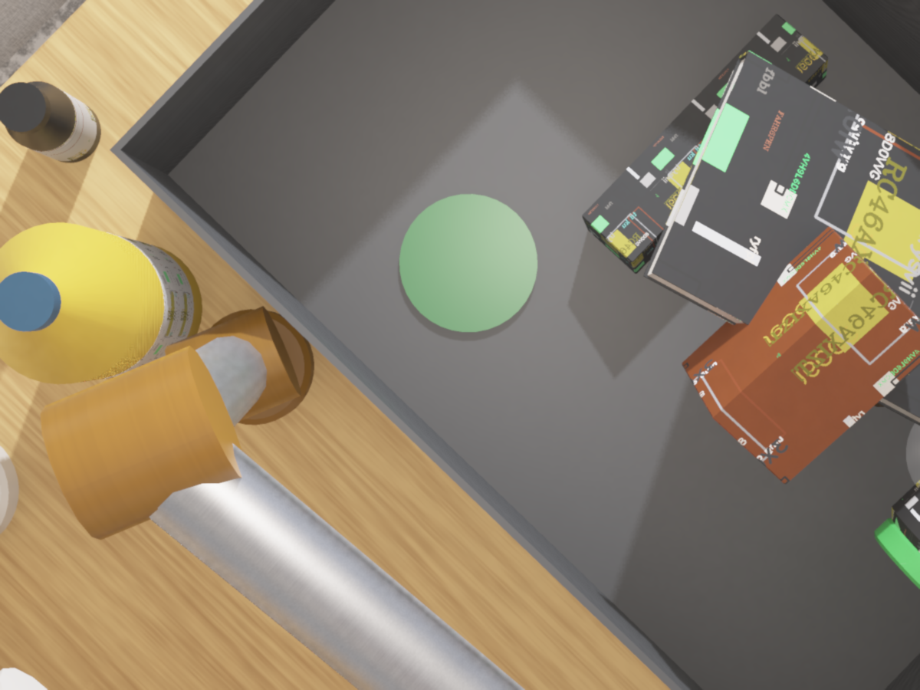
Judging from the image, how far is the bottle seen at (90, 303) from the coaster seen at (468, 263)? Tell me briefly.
I get 13.0 inches.
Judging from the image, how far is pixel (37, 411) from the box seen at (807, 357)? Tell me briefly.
I get 20.6 inches.
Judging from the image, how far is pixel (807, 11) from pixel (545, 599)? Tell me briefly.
I get 17.1 inches.
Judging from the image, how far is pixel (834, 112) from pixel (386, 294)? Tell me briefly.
I get 12.6 inches.
